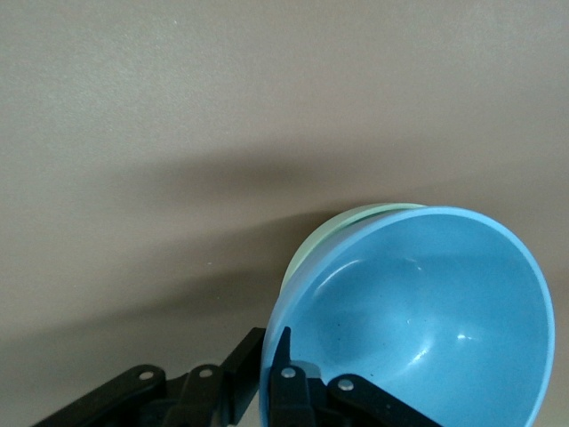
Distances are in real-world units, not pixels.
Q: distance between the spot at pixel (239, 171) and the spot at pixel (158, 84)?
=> 65mm.
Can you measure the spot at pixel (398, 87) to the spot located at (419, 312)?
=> 139mm.
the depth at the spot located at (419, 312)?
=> 194mm.
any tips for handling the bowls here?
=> Keep a steady grip on the rims of both so the nested bowls don't slip apart.
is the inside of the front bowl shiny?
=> Yes, it has bright highlights.
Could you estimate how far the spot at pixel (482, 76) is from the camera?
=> 230mm.
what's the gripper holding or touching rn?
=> It looks to be gripping the nested bowls by the rim, with one jaw inside the blue one.
